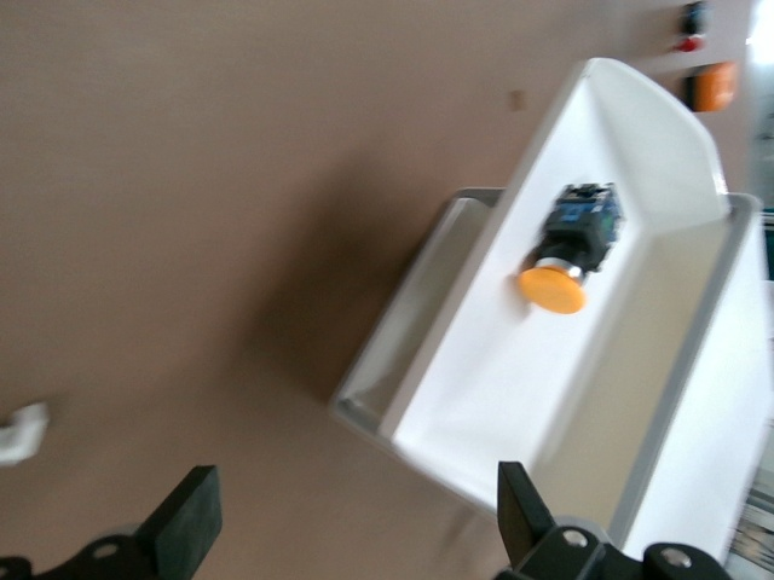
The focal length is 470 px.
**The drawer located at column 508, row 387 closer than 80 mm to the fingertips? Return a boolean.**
false

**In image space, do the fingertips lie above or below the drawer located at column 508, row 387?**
below

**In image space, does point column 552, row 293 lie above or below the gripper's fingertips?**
above

